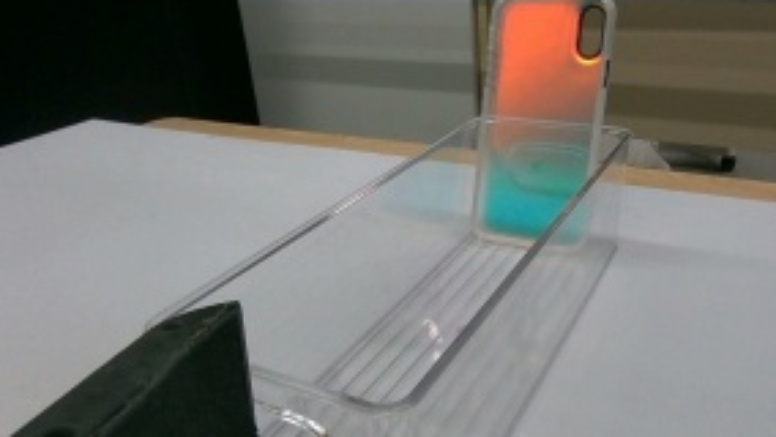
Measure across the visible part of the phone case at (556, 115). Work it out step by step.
True size: about 7.1 cm
Edges: (486, 108), (600, 120)
Size in pixels = sqrt((600 - 486)^2 + (120 - 108)^2) = 115 px
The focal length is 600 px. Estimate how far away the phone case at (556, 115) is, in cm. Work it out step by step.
Distance from the camera = focal length * true size / size in pixels = 600 * 7.1 / 115 = 37.0 cm
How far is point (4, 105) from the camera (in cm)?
132.1
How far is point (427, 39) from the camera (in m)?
1.567
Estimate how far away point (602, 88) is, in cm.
33.4
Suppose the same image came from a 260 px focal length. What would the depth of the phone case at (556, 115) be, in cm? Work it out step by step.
Distance from the camera = focal length * true size / size in pixels = 260 * 7.1 / 115 = 16.1 cm
